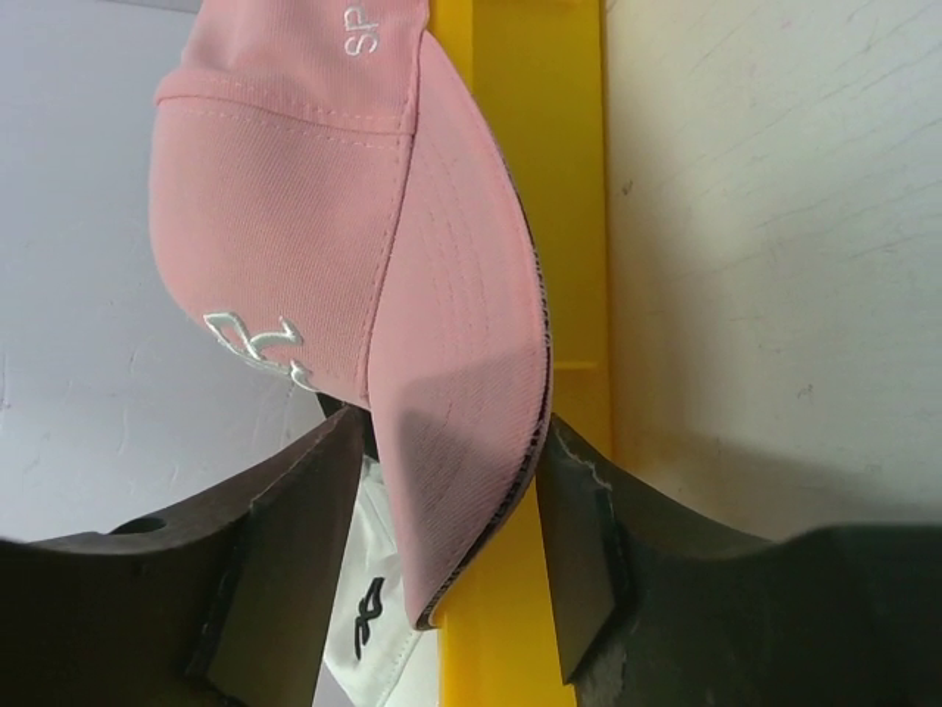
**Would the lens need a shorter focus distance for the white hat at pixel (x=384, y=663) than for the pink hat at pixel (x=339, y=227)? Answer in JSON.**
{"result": "no"}

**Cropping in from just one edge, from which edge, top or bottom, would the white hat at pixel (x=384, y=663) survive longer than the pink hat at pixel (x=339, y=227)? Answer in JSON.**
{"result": "top"}

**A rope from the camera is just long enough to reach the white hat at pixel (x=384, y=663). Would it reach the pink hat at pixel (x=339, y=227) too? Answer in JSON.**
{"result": "yes"}

